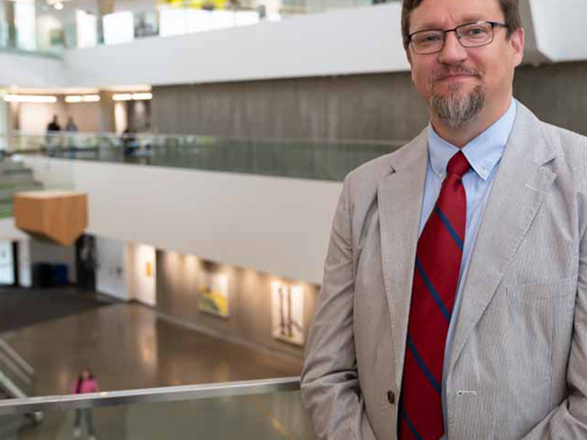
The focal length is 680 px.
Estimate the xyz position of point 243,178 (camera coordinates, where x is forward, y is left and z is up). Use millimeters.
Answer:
(14181, 1008, 852)

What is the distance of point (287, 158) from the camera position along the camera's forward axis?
525 inches

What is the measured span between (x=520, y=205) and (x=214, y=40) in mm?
17120

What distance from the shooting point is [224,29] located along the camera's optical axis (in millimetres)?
17493

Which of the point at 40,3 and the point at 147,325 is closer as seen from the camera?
the point at 147,325

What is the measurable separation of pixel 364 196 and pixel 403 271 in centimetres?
26

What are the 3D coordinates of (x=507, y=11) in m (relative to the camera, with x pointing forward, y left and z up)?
(1.51, -0.49, 0.48)

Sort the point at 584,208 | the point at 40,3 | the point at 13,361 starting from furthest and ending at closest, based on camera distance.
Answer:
the point at 40,3 → the point at 13,361 → the point at 584,208

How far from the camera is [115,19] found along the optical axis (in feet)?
70.1

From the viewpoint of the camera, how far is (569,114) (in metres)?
11.7

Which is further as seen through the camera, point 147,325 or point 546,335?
point 147,325

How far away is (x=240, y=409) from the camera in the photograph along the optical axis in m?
2.76

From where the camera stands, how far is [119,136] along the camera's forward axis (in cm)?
1767

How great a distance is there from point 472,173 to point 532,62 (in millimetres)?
10923

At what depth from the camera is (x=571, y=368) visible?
1.43 m

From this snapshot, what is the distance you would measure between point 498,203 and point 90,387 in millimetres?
9820

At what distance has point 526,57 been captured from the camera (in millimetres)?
10749

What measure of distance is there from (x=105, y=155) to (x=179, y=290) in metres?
4.05

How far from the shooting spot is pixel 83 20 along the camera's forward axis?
22968 millimetres

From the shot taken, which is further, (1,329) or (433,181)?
(1,329)

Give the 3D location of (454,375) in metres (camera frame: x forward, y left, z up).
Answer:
(1.50, -0.36, -0.34)

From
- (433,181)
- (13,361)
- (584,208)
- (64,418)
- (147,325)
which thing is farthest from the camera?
(147,325)

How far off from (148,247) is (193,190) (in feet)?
17.1
